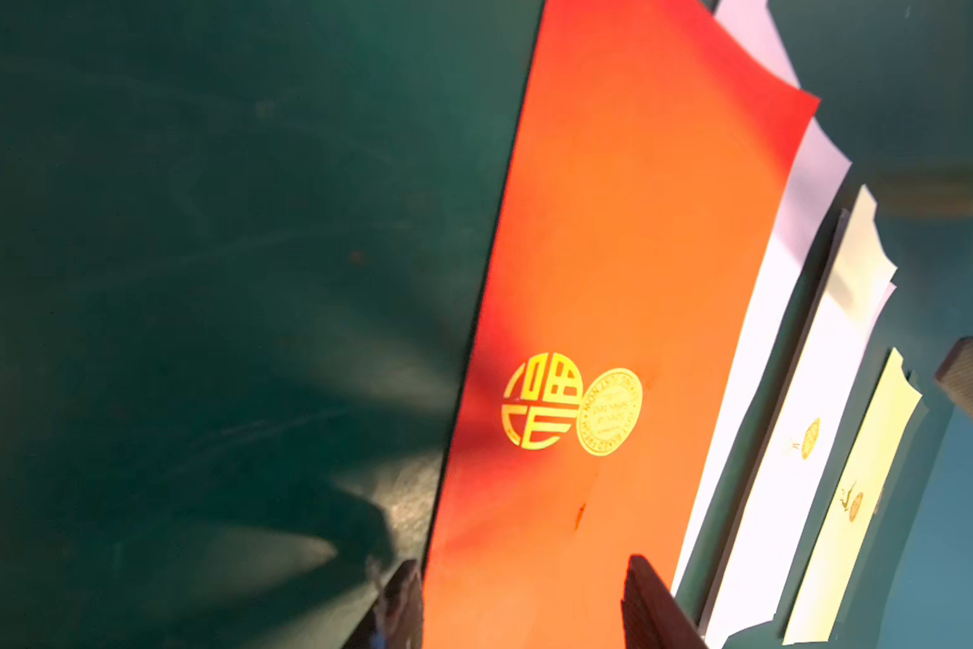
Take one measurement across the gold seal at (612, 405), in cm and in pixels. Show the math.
Physical size ~ 2.7 cm
Opposite edges: (589, 452), (630, 370)
Size in the image = sqrt((630 - 589)**2 + (452 - 370)**2) = 92 px
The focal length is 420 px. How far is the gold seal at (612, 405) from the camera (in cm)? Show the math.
Distance = focal length * physical size / size in the image = 420 * 2.7 / 92 = 12.3 cm
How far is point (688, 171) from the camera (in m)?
0.127
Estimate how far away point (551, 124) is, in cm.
9.6
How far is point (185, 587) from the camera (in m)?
0.074
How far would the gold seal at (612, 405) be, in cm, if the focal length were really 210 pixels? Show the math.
Distance = focal length * physical size / size in the image = 210 * 2.7 / 92 = 6.2 cm
